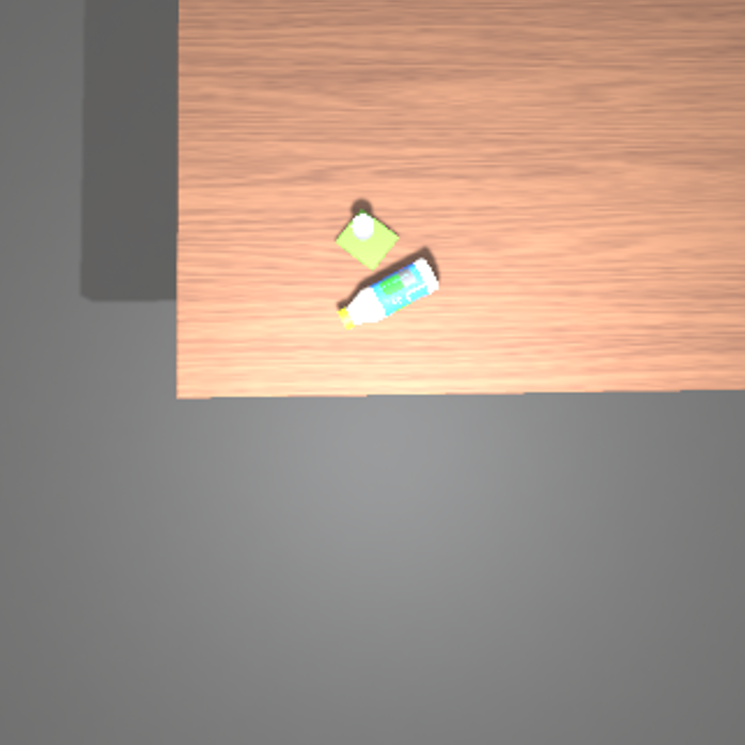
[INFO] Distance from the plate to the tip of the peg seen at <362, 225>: 0.032 metres
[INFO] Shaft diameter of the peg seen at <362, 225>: 0.030 metres
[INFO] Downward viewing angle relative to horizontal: 88°
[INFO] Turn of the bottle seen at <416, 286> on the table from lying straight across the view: 28°
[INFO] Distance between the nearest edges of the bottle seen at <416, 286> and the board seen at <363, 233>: 0.022 metres
